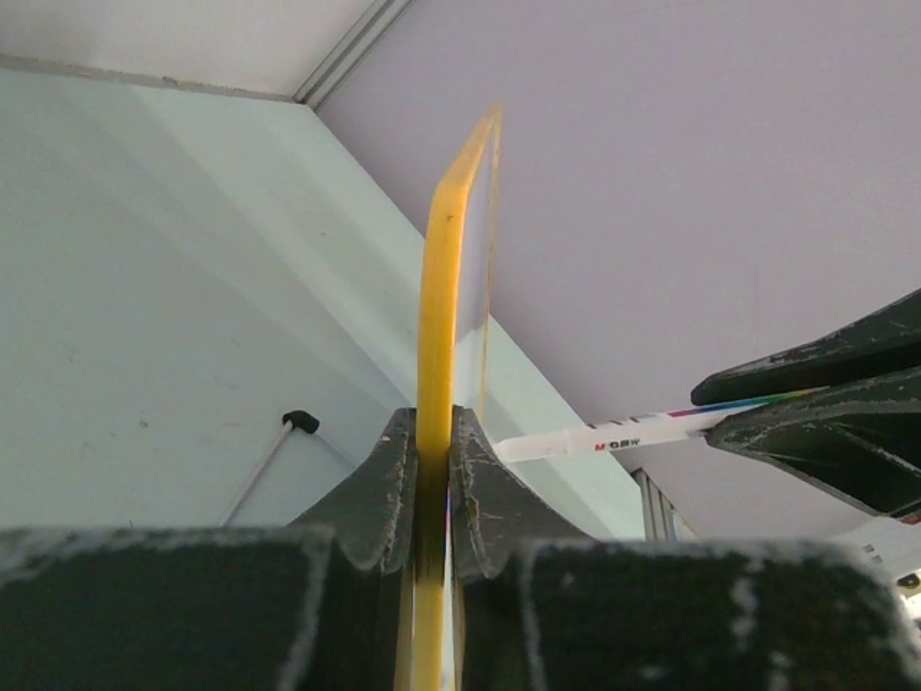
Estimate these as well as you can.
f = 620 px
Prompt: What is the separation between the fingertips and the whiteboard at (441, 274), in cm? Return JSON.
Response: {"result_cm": 5.0}

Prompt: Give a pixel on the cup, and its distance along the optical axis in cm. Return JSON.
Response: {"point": null, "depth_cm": null}

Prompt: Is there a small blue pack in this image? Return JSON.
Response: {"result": false}

